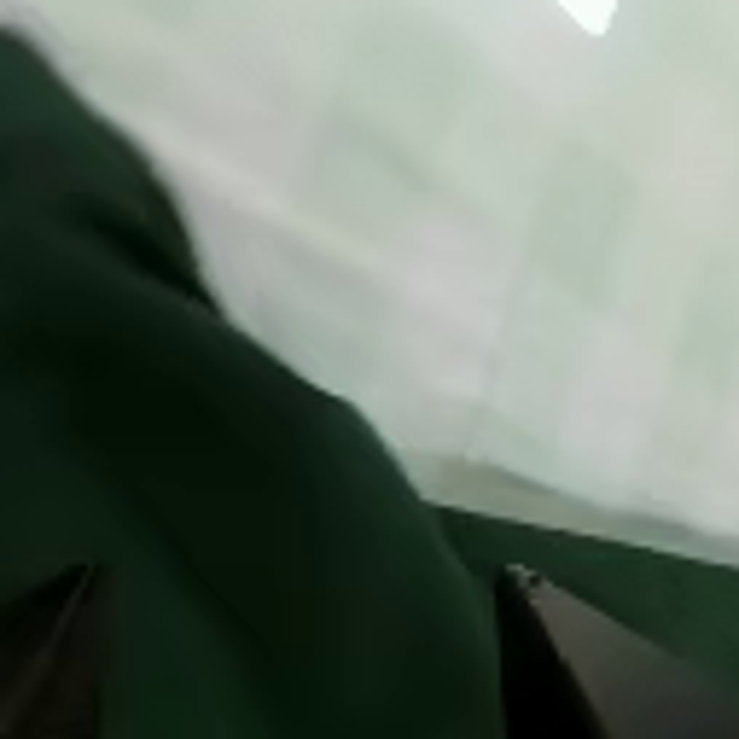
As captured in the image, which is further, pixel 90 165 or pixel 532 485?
pixel 532 485

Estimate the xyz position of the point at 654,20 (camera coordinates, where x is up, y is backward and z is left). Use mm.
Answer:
(97, -392, -79)

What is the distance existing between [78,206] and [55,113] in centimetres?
1.8

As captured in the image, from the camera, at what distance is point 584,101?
1.233ft

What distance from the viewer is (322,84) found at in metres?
0.312

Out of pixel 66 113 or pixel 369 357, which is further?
pixel 369 357

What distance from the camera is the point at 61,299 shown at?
0.255m

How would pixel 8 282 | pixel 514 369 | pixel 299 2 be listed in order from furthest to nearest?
pixel 514 369 → pixel 299 2 → pixel 8 282

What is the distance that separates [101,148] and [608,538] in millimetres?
206

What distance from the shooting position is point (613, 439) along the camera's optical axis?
409 mm

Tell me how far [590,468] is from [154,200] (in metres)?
0.174

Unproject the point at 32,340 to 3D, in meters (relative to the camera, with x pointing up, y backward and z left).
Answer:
(0.005, -0.254, 0.062)

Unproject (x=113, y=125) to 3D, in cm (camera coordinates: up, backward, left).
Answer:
(4.9, -27.7, 5.1)

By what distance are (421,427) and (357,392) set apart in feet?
0.083

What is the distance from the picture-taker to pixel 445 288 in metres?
0.350

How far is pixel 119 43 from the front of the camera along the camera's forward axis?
274mm

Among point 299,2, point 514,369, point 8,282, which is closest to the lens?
point 8,282

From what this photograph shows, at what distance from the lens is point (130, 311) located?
260mm

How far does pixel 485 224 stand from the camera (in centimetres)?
35.6

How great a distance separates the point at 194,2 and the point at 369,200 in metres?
0.065

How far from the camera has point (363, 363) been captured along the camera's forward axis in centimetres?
33.4

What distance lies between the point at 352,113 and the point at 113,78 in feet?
0.211

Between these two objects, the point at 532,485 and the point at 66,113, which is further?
the point at 532,485
